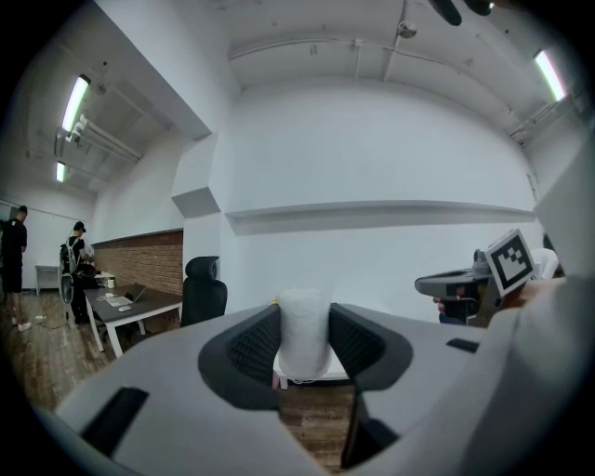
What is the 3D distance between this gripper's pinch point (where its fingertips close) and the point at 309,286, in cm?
90.9

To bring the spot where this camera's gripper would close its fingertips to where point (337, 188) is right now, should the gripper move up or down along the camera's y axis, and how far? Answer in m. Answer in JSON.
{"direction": "up", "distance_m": 0.371}

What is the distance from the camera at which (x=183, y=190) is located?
32.05 inches

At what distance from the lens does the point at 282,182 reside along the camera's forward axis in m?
0.901

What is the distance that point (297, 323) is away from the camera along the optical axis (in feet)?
0.320

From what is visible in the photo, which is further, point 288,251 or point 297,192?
point 288,251

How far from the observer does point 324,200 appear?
851 millimetres

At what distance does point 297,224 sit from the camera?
1020 mm

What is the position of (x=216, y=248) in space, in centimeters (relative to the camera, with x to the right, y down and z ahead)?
(-57.8, 7.5, 88.6)

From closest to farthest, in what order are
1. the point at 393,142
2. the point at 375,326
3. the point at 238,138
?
the point at 375,326, the point at 393,142, the point at 238,138

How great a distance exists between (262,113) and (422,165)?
1414 millimetres

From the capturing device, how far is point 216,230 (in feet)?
2.958

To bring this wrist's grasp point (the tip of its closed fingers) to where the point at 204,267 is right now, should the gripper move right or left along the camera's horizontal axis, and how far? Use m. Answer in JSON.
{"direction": "left", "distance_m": 0.579}

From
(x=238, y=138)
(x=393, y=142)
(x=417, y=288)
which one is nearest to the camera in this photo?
(x=417, y=288)

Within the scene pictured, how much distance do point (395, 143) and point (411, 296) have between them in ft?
3.862

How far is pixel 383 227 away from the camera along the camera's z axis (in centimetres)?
94.0

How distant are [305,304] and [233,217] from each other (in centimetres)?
108.5

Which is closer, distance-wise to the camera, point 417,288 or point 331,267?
point 417,288

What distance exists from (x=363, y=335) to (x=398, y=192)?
1017mm

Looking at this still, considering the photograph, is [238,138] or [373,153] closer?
[373,153]

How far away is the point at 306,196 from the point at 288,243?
35.6 cm

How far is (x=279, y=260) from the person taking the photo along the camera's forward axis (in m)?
1.011

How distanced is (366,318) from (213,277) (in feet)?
2.769

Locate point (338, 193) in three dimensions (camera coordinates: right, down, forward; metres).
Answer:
(0.247, -0.279, 0.845)

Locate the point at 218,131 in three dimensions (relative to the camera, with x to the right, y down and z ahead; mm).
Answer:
(-628, -830, 847)

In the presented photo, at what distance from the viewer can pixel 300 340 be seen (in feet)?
0.314

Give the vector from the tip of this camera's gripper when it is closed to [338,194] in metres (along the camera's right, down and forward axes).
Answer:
(0.238, -0.326, 0.734)
